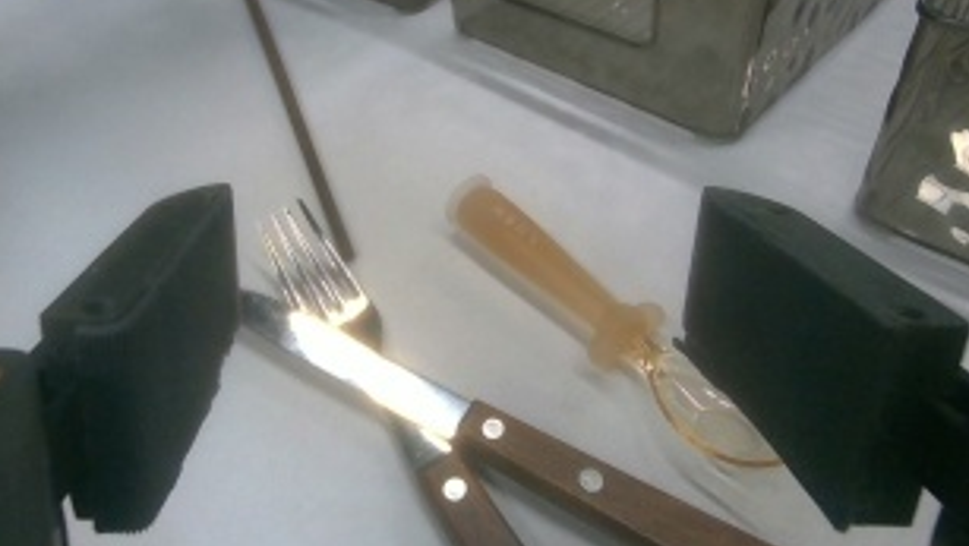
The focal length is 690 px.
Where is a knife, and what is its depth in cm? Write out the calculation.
Pixel: (576, 481)
Edges: (493, 464), (516, 419)
Span in pixels = √((516 - 493)² + (464 - 419)²) = 51 px
Real span ≈ 1.3 cm
Distance = focal length × real span / span in pixels = 690 × 1.3 / 51 = 17.6 cm
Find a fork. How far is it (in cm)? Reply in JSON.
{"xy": [320, 282], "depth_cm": 24.6}
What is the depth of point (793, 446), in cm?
8.0
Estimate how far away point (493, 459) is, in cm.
17.9
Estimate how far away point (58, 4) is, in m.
0.46
